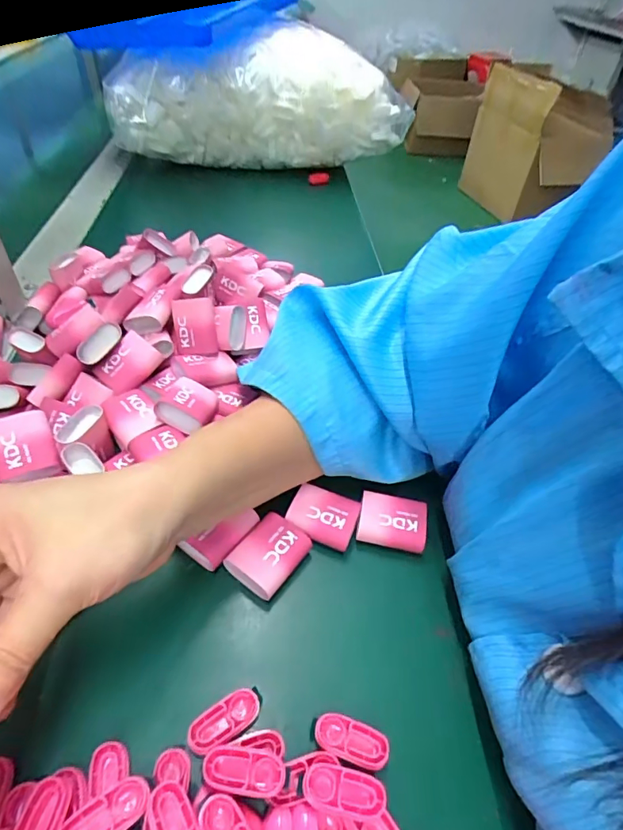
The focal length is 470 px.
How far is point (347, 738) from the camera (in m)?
0.215
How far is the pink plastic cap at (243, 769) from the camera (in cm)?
19.8
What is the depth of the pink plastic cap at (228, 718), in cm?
21.8
